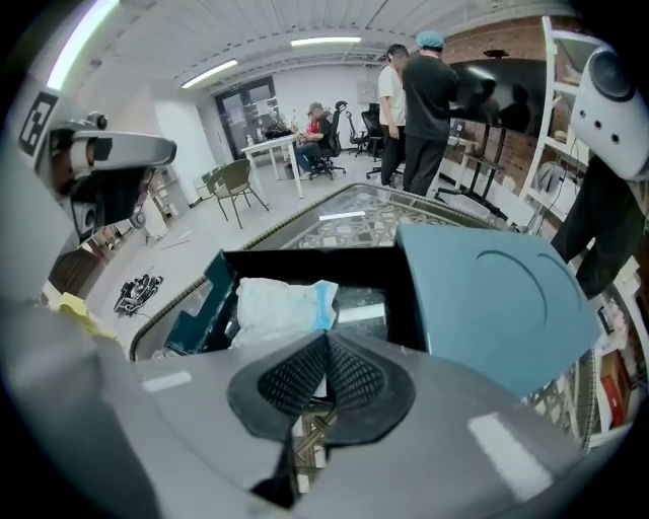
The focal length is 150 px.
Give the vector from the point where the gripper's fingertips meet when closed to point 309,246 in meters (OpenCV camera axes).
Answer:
(-0.026, -0.070, 0.155)

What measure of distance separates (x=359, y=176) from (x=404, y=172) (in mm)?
1114

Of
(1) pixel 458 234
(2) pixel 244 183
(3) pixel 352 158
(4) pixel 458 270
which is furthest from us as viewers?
(3) pixel 352 158

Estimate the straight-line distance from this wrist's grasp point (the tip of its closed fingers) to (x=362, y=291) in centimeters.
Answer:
9.3

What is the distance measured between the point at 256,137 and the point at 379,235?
2438mm

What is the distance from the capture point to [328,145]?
2005mm

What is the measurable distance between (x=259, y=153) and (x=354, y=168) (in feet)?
11.407

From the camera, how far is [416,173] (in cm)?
117.9

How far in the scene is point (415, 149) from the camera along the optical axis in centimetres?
103.2

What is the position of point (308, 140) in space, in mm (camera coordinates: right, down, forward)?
(-308, -1771, 1993)

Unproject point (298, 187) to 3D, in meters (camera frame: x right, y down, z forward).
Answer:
(-0.378, -0.868, 1.788)

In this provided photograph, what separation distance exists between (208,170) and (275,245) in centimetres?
438.5

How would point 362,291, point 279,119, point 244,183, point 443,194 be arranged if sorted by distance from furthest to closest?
point 279,119, point 443,194, point 244,183, point 362,291

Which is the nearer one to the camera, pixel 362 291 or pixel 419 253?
pixel 419 253

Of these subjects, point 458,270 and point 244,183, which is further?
point 244,183

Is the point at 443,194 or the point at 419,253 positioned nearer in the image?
the point at 419,253

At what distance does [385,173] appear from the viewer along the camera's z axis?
1657mm

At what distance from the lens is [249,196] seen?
228.3 cm

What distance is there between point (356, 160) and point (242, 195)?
252.5 cm

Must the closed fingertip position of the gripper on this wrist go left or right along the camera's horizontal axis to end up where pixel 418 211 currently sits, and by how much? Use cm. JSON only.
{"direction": "right", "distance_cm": 20.1}

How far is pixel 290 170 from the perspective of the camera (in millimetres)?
2441

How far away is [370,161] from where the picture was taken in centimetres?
301.2

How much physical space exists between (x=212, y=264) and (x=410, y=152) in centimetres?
156.2

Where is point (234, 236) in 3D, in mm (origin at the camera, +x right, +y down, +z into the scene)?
(-1031, -220, 1515)

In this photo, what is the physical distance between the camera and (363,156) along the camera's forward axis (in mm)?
3384

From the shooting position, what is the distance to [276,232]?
276mm
